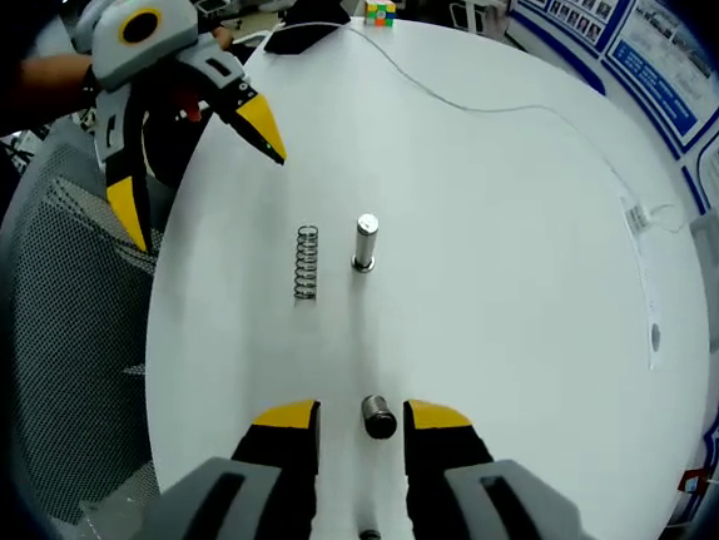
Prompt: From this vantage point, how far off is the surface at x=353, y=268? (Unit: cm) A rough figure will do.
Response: Roughly 19 cm.

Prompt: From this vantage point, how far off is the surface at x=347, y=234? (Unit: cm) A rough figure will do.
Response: Roughly 20 cm.

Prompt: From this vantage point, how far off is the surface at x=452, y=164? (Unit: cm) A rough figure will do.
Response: Roughly 23 cm.

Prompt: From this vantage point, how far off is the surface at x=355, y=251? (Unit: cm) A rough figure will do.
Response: Roughly 20 cm.

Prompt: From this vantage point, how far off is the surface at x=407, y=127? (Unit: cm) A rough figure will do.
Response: Roughly 24 cm.

